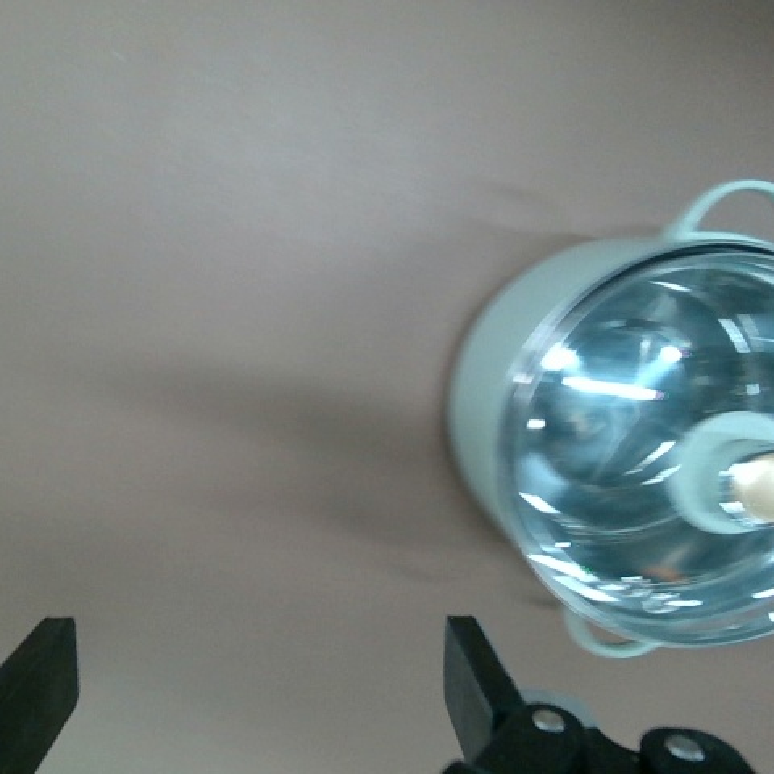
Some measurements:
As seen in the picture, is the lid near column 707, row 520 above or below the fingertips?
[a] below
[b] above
b
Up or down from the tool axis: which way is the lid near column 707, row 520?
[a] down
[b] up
a
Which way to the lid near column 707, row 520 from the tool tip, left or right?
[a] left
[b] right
b
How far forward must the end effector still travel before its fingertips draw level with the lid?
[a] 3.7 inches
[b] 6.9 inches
b
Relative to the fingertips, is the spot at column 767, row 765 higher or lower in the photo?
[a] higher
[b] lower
b
